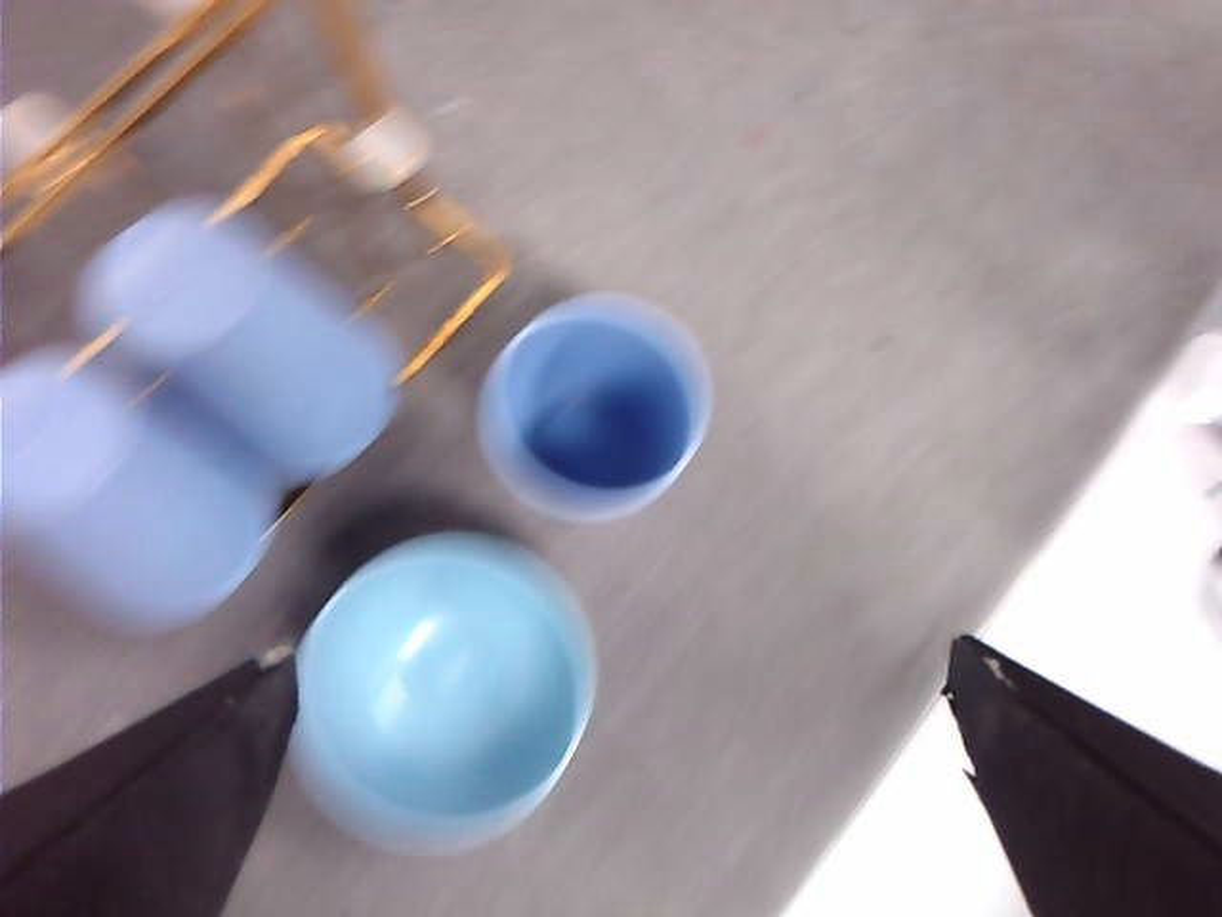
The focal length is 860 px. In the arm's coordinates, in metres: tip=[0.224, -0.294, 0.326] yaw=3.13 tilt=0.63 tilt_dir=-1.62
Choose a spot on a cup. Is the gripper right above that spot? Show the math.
Cup: at (596, 400)
Where the gripper would land: (611, 694)
Error right in the picture ≈ -0.007 m
Error up in the picture ≈ 0.128 m
Picture right, in the arm's axes = (cos(yaw), sin(yaw)) = (cos(3.13), sin(3.13)) = (-1.000, 0.012)
Picture up, in the arm's axes = (-sin(yaw), cos(yaw)) = (-0.012, -1.000)
Move = error right × picture right + error up × picture up = -0.007 × (-1.000, 0.012) + 0.128 × (-0.012, -1.000) = (0.005, -0.128) m
Goal = tip + move = (0.224, -0.294) + (0.005, -0.128) = (0.229, -0.422) m
Distance to move = √(0.005² + (-0.128)²) = 0.128 m
Lined up (within 0.02 m)? 0.128 ≥ 0.02, so no
